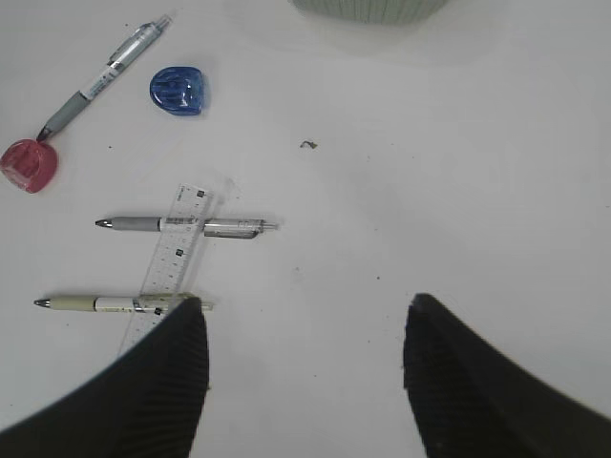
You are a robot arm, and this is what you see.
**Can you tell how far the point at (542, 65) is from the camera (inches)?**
14.3 inches

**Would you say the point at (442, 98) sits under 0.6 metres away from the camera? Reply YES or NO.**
YES

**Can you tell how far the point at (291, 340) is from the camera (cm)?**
37.9 centimetres

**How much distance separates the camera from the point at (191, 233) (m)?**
0.377 metres

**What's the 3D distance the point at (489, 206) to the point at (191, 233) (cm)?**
23.6 centimetres

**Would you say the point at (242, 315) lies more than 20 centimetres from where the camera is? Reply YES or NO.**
YES

